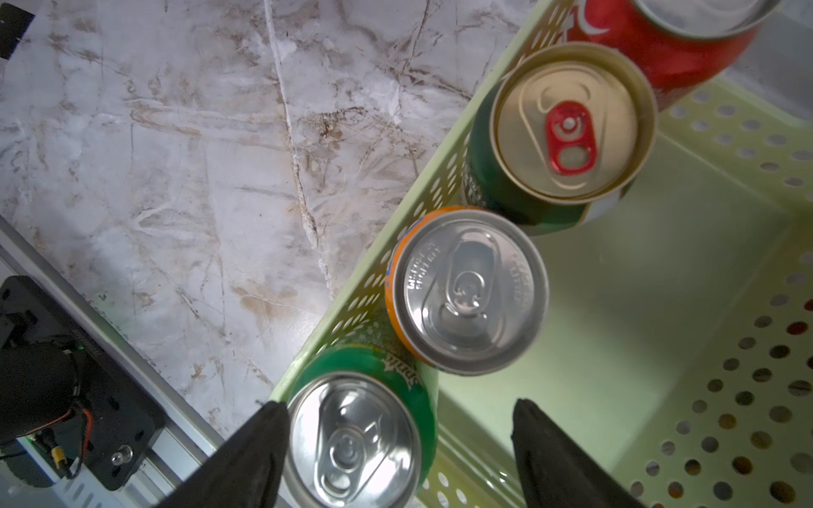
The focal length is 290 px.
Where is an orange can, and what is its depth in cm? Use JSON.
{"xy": [467, 277], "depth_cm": 10.2}
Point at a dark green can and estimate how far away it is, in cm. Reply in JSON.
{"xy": [362, 406], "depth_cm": 10.6}
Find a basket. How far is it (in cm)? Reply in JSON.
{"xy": [667, 365], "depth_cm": 19.1}
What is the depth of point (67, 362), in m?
0.233
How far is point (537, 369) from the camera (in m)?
0.203
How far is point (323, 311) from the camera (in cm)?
23.0
